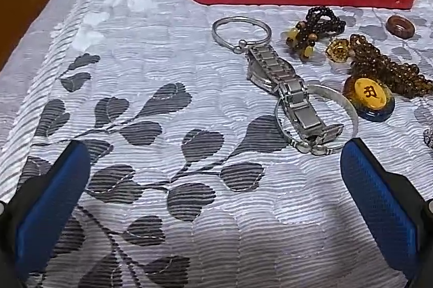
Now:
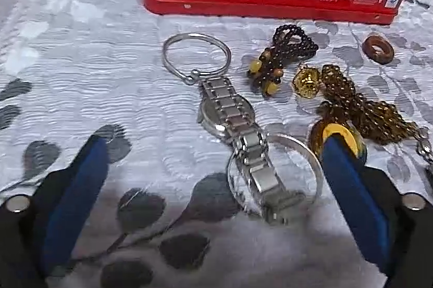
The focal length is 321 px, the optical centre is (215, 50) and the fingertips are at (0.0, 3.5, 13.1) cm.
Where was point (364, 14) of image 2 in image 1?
out of view
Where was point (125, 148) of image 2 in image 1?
[186, 99]
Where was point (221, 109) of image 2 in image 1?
[267, 67]
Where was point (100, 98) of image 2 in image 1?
[161, 64]
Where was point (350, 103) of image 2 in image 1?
[377, 62]
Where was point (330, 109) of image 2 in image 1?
[359, 68]
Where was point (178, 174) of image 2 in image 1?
[234, 117]
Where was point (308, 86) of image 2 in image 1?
[339, 51]
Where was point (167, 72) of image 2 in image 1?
[217, 45]
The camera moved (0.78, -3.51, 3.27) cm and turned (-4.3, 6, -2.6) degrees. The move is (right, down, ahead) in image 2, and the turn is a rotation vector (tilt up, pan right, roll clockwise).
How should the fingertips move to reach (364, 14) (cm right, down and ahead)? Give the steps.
In image 1: out of view, so can't triangulate
Depth ≈ 27.7 cm
Right of the camera ≈ 14.0 cm
Down from the camera ≈ -3.4 cm
Offset = (right, down, depth) - fingertips = (14.0, -3.4, 27.7) - (0.0, 3.5, 13.1) = (14.0, -6.9, 14.6) cm
Between the fingers? no
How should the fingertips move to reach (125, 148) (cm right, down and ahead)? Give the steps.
In image 1: (186, 99)
Lens distortion: too large to triangulate
Depth ≈ 14.8 cm
Right of the camera ≈ -4.4 cm
Down from the camera ≈ 4.8 cm
Offset = (right, down, depth) - fingertips = (-4.4, 4.8, 14.8) - (0.0, 3.5, 13.1) = (-4.4, 1.3, 1.7) cm
Between the fingers? maybe
